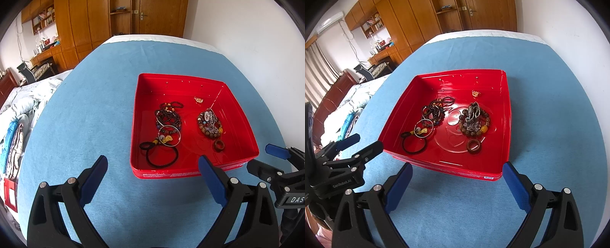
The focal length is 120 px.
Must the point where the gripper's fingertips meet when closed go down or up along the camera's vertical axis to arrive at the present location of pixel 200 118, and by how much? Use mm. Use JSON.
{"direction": "up", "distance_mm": 55}

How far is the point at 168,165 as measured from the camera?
21.4 cm

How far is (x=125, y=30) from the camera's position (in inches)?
63.16

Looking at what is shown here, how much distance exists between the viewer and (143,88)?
30.1cm

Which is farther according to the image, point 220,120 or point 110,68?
point 110,68

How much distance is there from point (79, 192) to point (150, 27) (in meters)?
2.719

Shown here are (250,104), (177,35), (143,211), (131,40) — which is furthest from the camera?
(177,35)

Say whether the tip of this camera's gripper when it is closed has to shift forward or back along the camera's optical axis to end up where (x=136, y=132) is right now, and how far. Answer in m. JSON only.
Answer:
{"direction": "forward", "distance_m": 0.089}

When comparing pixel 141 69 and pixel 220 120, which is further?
pixel 141 69

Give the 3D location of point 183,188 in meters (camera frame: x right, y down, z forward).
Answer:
(0.057, 0.115, 0.190)

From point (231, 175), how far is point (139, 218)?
8.26 inches

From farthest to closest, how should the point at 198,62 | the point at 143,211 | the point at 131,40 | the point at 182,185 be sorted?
the point at 131,40 > the point at 198,62 > the point at 182,185 > the point at 143,211

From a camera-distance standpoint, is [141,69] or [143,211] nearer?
[143,211]

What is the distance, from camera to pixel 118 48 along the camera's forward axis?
0.560 m

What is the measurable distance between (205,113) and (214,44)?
3.801 ft

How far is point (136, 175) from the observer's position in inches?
7.78

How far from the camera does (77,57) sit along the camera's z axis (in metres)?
1.639

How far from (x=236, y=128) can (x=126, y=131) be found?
10.78 inches

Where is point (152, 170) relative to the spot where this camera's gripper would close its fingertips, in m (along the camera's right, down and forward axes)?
(0.000, 0.024, 0.020)

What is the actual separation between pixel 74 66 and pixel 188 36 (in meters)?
2.314

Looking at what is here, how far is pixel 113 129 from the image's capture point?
0.254 meters

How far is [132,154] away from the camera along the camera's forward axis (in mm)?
161

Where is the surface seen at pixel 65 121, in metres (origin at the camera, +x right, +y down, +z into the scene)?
(-0.246, -0.014, 0.260)

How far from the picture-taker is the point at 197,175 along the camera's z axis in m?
0.195

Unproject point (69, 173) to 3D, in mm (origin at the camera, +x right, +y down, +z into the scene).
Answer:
(-174, 99, 186)

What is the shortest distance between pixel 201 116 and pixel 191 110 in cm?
3.5

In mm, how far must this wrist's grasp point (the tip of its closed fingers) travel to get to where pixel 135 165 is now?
89
